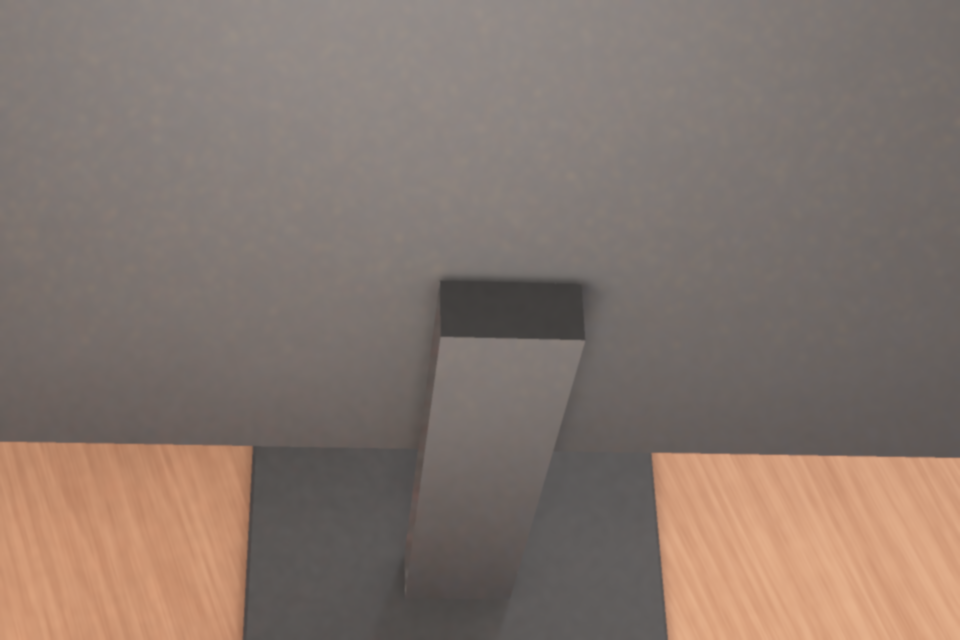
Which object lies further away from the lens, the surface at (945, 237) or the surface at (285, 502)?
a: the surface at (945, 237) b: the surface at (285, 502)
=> b
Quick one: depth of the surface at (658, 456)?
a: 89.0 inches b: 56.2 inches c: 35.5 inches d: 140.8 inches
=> c
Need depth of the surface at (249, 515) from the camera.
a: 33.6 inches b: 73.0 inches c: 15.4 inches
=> a
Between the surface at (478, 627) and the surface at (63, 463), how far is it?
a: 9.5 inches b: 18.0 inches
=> a
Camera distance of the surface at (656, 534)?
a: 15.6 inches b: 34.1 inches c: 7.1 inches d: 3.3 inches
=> b
